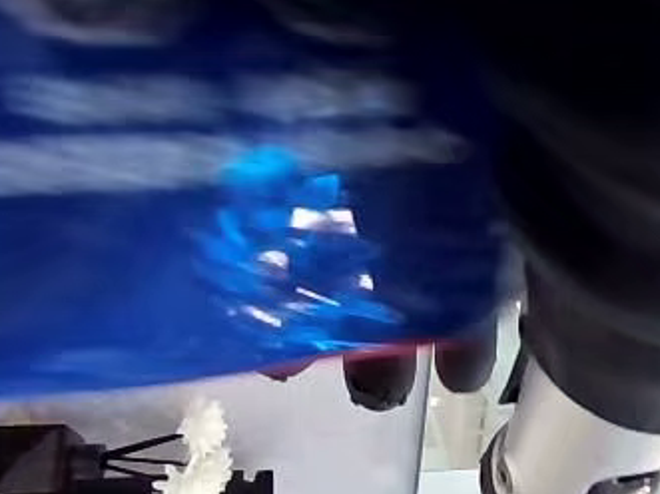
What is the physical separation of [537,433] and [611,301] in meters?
0.04

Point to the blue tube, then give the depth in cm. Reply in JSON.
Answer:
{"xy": [106, 160], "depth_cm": 8.5}

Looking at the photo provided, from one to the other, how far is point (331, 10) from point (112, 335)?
0.187 ft

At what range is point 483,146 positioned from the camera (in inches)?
3.33

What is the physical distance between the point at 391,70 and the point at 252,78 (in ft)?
0.06

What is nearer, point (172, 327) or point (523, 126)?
point (523, 126)

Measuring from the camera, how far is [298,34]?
0.08 m

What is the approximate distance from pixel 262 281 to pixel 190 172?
2.1cm

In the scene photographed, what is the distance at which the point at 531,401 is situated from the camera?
9.4cm

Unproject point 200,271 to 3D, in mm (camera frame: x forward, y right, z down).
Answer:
(97, -19, 4)

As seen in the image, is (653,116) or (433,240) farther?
(433,240)

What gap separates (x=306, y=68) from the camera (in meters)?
0.09

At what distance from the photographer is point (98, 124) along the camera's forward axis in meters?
0.08

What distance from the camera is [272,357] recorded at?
0.362ft

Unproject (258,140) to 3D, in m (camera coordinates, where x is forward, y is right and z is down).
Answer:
(0.089, -0.009, -0.015)

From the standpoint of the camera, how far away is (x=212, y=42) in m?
0.08

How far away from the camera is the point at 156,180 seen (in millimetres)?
88
